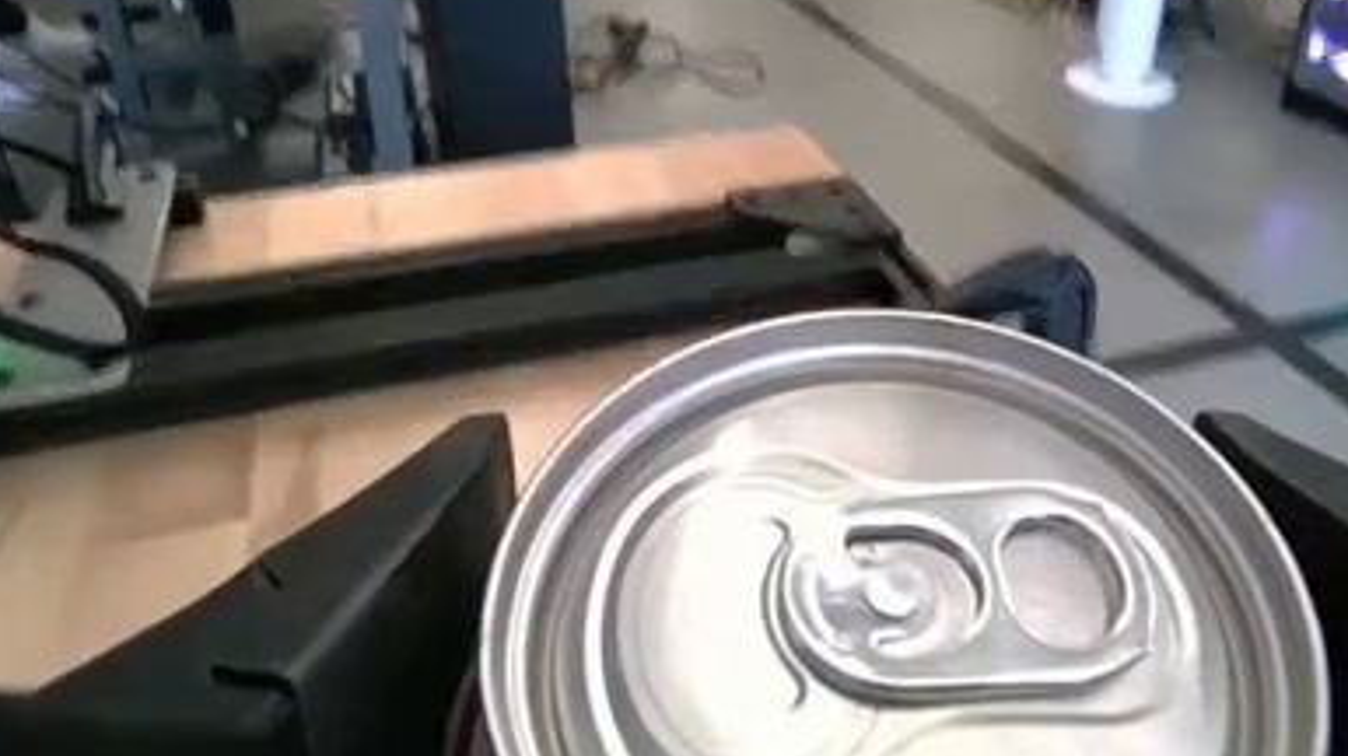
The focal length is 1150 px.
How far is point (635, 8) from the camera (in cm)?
362.9
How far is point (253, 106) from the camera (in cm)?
264.9
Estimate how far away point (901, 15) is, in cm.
355.7
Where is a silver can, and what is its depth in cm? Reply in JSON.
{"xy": [901, 663], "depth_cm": 6.9}
